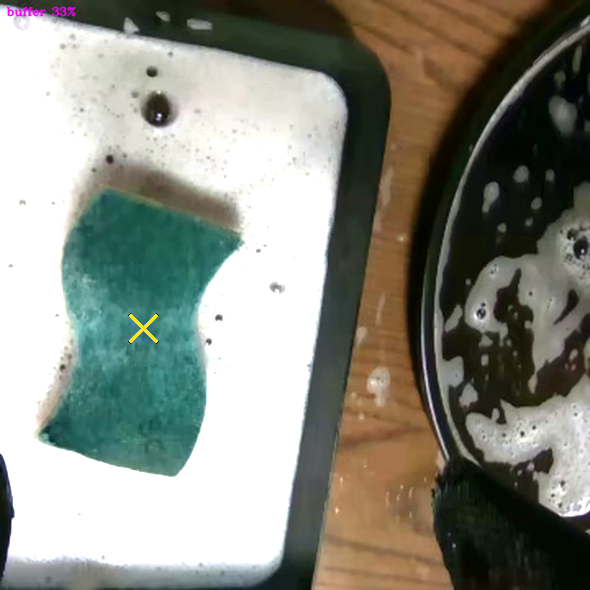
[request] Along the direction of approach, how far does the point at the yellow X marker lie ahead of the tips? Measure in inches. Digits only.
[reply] 5
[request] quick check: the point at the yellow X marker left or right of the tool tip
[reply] left
